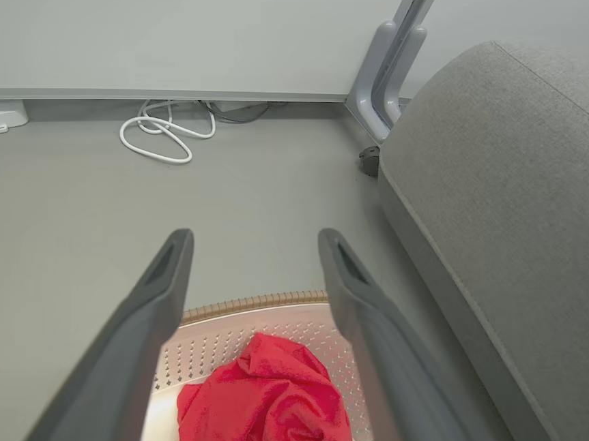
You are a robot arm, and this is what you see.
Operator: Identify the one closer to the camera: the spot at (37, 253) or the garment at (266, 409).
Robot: The garment at (266, 409)
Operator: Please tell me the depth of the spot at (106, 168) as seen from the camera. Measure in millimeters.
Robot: 542 mm
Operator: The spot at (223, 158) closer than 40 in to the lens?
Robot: Yes
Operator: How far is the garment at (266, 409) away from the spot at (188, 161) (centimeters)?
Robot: 44.5 cm
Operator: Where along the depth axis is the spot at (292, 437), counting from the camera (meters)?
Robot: 0.285 m
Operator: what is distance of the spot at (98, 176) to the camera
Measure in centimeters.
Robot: 52.9 cm
